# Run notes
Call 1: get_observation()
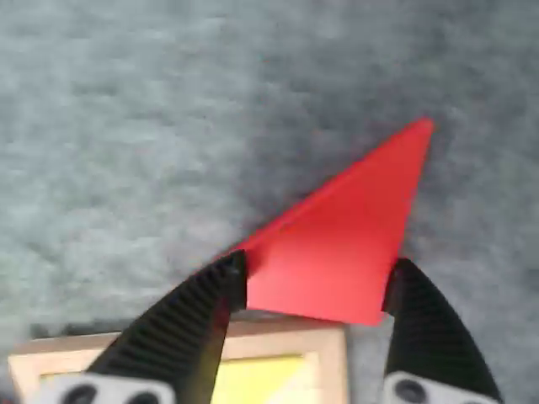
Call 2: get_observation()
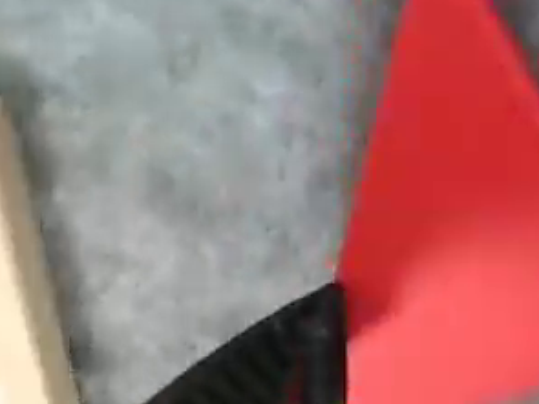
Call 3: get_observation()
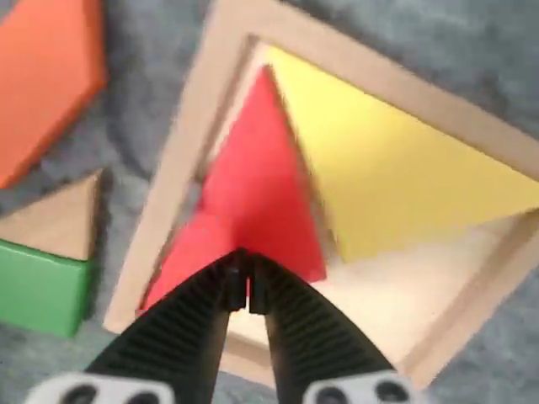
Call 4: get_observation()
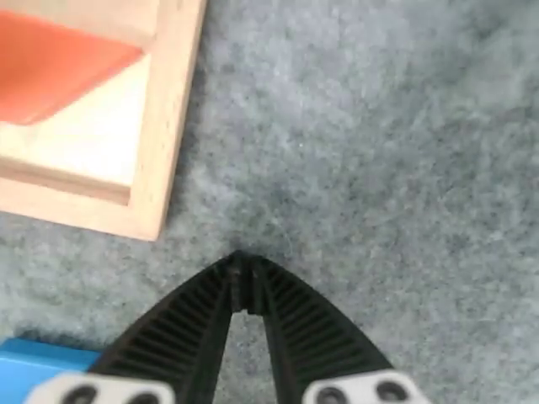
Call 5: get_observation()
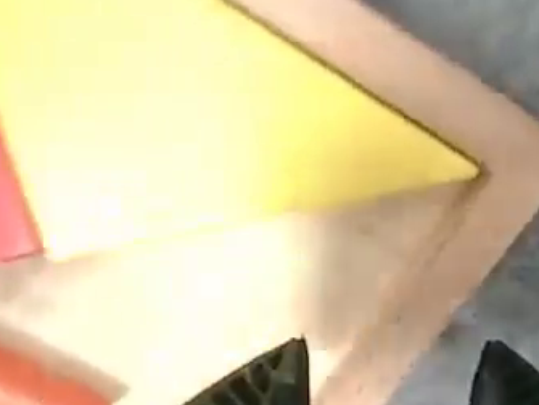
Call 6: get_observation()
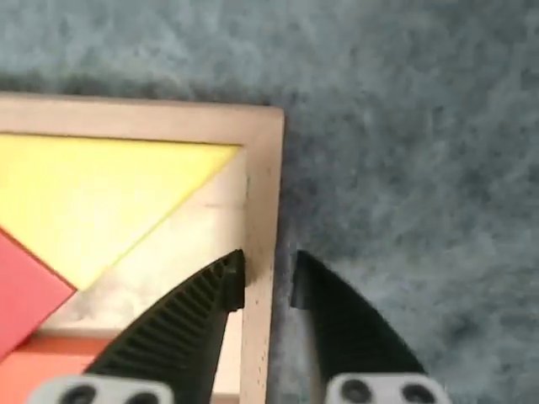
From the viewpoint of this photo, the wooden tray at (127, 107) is 10.1 cm away.
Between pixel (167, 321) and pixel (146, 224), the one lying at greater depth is pixel (146, 224).
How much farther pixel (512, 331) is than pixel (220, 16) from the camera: 3.4 cm.
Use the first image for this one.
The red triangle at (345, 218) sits 11.0 cm from the camera.
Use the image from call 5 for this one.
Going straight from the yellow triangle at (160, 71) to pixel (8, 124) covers 2.6 cm.
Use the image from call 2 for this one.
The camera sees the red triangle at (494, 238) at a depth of 11.2 cm.
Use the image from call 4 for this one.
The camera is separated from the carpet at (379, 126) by 10.6 cm.
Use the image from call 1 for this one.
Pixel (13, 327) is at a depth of 13.5 cm.
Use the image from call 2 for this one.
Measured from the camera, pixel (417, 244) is 11.6 cm away.
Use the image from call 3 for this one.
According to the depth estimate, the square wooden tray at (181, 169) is 11.0 cm from the camera.
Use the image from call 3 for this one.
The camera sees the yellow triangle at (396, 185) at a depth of 11.1 cm.
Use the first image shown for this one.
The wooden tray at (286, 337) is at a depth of 12.3 cm.
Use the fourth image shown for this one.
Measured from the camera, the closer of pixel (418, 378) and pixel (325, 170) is pixel (325, 170).
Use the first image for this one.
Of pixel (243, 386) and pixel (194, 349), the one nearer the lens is pixel (194, 349).
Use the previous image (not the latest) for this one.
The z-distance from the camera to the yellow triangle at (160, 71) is 11.4 cm.
